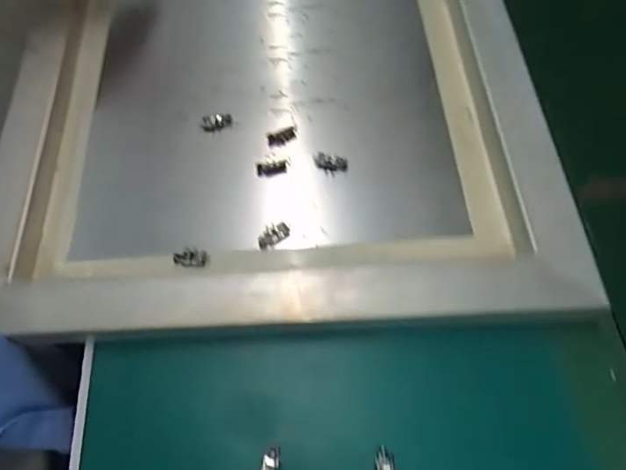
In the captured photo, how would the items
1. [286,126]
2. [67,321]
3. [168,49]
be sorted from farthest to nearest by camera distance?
[168,49]
[286,126]
[67,321]

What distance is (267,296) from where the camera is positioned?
1.032ft

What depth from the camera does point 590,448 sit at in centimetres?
36.3

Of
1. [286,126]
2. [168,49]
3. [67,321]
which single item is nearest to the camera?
[67,321]

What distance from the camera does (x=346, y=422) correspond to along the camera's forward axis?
0.36 meters

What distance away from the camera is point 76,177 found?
0.40 metres

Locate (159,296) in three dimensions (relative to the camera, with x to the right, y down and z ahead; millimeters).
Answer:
(-101, 40, 317)

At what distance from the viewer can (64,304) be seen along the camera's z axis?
0.31 metres

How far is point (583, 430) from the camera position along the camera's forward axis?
14.22 inches

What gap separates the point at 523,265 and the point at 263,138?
0.21m

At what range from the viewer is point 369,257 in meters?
0.33

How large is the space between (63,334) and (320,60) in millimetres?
302

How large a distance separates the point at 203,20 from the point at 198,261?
0.873 feet

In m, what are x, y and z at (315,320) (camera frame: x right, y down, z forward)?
(0.001, 0.053, 0.312)

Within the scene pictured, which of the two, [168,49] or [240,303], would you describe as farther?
[168,49]

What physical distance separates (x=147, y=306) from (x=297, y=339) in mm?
100

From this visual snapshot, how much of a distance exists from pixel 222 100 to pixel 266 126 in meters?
0.05

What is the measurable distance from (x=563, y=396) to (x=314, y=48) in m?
0.34

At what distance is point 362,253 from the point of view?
340 millimetres

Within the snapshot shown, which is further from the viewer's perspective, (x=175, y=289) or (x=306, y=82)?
(x=306, y=82)

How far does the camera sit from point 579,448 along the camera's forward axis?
364 mm

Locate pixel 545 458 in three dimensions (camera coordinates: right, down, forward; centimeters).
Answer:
(16.7, 16.1, 37.2)

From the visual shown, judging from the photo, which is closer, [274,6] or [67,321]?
[67,321]
